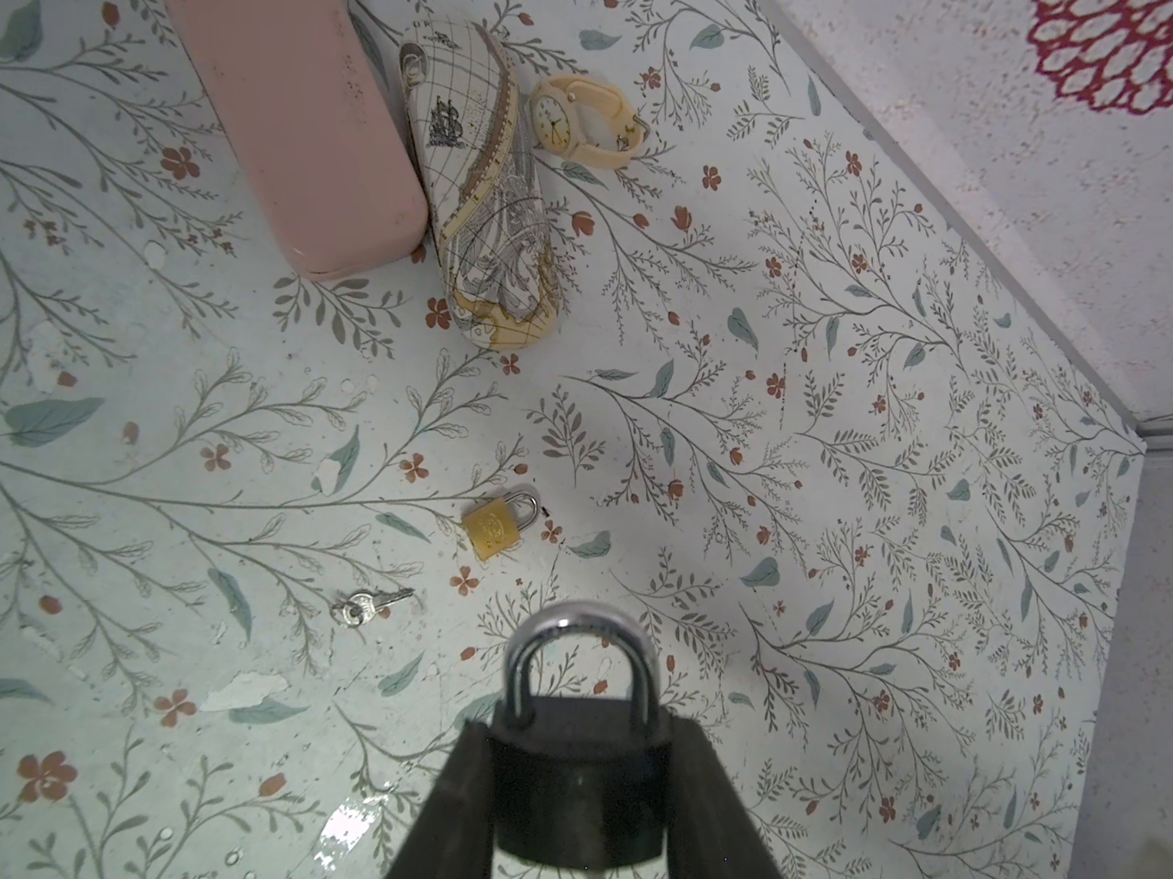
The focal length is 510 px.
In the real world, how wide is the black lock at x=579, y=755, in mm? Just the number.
30

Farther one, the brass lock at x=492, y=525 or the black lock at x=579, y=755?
brass lock

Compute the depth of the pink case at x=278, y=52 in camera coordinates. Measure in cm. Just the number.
22.7

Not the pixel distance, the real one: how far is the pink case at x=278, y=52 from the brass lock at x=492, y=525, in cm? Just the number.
22.4

